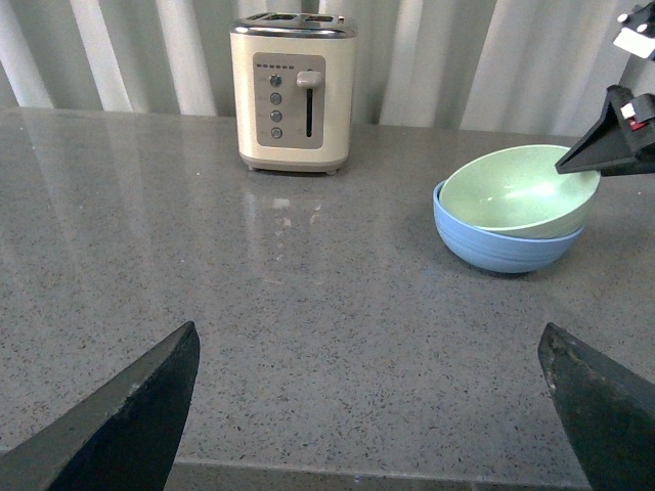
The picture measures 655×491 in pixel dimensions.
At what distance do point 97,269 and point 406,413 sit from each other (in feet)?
0.962

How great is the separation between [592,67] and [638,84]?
0.118 metres

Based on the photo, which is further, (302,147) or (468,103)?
(468,103)

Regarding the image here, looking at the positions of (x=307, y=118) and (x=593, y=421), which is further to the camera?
(x=307, y=118)

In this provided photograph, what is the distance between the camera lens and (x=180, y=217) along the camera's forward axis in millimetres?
452

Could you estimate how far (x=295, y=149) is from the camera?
525 mm

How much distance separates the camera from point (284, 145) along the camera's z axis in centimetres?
52.4

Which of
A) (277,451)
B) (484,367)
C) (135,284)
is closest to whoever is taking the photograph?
(277,451)

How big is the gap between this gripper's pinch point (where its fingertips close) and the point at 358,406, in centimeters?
17.4

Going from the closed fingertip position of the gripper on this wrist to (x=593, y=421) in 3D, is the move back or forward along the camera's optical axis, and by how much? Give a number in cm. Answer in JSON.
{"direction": "back", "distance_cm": 1.9}

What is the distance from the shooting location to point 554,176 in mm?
399

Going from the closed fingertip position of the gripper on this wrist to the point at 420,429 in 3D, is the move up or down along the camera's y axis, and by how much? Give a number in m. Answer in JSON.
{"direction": "down", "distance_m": 0.086}

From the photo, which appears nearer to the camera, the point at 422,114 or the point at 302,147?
the point at 302,147

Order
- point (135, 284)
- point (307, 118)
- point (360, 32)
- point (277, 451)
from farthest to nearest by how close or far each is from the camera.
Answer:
point (360, 32) → point (307, 118) → point (135, 284) → point (277, 451)

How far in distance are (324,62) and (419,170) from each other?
21.3 centimetres

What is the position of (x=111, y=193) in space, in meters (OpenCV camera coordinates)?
(-0.266, -0.071, 0.499)

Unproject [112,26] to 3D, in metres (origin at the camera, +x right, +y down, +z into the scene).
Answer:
(-0.378, -0.396, 0.710)

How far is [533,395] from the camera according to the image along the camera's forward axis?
0.269 meters

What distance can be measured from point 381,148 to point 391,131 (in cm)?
10.4

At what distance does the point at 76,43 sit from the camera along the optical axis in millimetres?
749

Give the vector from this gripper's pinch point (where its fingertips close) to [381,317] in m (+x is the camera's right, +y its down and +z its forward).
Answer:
(0.034, 0.032, 0.226)

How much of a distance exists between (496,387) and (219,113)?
71.9 cm

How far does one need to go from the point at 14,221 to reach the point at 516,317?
50.7cm

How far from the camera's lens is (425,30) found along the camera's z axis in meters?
0.700

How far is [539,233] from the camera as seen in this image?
13.08 inches

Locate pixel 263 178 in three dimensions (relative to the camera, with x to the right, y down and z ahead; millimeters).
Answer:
(-86, -98, 550)

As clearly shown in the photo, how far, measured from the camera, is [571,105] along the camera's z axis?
0.749 m
